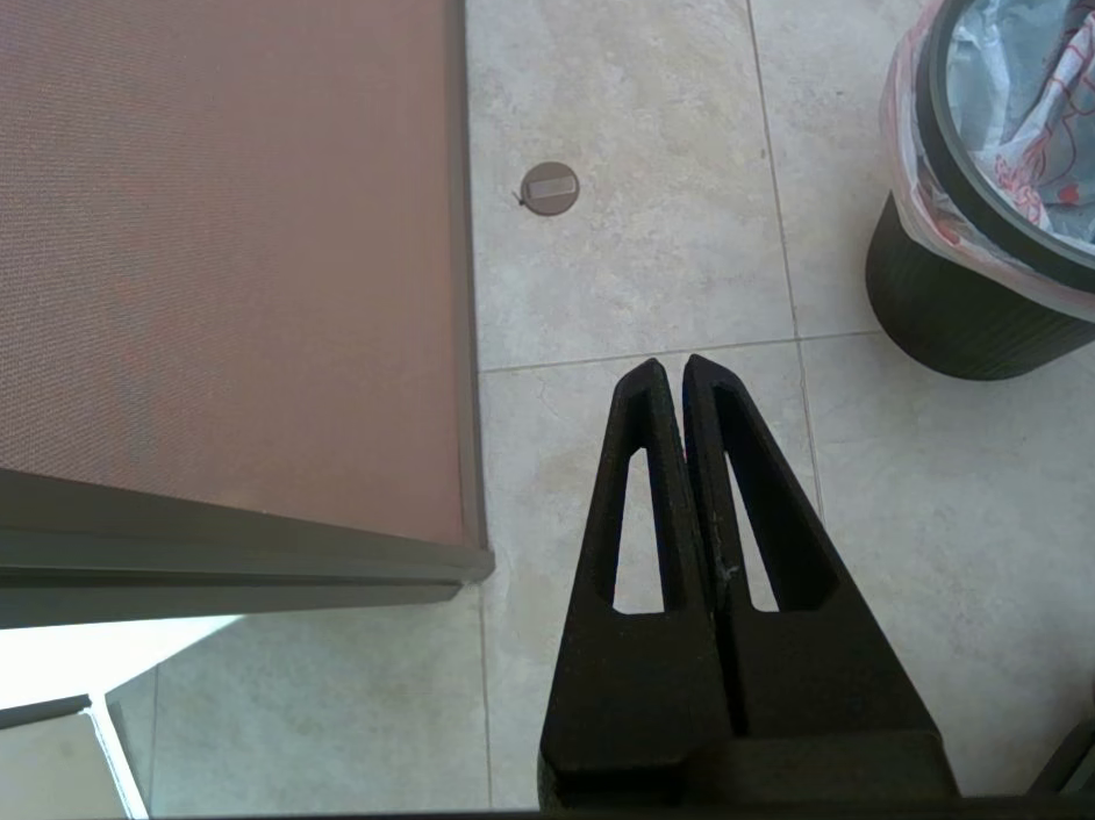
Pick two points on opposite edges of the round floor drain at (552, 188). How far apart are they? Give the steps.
Real size ≈ 5.8 cm
Edge pixels: (521, 188), (578, 188)
Size in pixels = 578 - 521 = 57 px
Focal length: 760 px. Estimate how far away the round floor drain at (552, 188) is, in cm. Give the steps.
Distance from the camera = focal length · real size / size in pixels = 760 · 5.8 / 57 = 77.3 cm
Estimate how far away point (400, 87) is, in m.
0.58
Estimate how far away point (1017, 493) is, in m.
0.65
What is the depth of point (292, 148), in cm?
39.0
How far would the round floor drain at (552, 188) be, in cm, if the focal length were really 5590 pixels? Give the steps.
Distance from the camera = focal length · real size / size in pixels = 5590 · 5.8 / 57 = 568.8 cm
